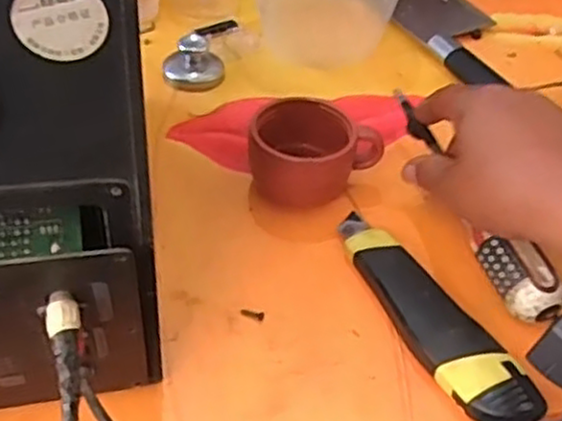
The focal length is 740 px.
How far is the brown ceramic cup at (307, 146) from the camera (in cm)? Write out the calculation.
Opposite edges: (248, 150), (384, 150)
Actual span ~ 8.7 cm
Span in the image = 384 - 248 = 136 px
Distance from the camera = focal length * actual span / span in the image = 740 * 8.7 / 136 = 47.3 cm
